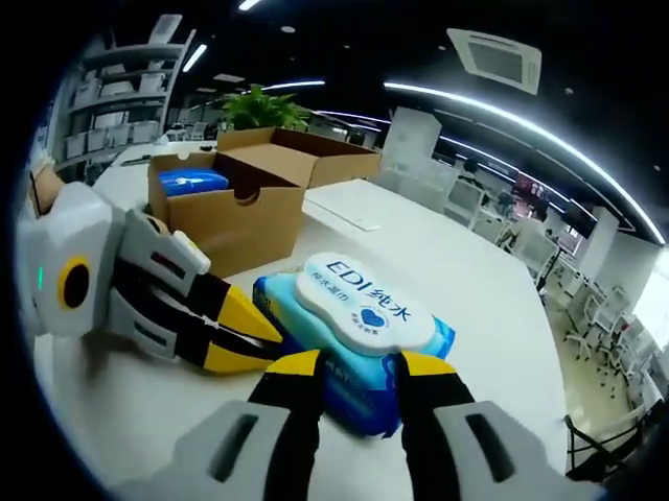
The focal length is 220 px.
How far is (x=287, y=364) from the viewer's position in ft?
0.292

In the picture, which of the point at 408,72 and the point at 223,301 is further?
the point at 408,72

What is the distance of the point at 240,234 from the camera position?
0.193 m

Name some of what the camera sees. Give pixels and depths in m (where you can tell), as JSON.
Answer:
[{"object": "white table", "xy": [460, 262], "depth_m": 0.452}, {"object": "potted plant", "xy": [256, 104], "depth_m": 0.649}, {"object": "open cardboard box", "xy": [246, 214], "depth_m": 0.186}, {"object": "flat white sheet", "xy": [350, 204]}]

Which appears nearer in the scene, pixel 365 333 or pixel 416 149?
pixel 365 333

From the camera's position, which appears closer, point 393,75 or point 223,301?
point 223,301

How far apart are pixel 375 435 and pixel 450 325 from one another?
0.594 ft

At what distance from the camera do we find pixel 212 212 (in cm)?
15.5

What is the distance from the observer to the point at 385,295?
14.8cm

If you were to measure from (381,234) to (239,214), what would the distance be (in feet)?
1.021

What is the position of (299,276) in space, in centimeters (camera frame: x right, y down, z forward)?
(-3.5, 1.5, 14.4)

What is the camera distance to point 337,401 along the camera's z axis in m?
0.111

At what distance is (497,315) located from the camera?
294 mm

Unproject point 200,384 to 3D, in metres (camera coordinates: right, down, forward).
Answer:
(-0.102, 0.088, 0.100)

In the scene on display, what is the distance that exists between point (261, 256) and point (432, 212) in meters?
0.817

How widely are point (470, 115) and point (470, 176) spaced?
2477 mm

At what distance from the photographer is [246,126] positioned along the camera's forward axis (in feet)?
2.249

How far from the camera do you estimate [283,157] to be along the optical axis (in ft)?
1.112
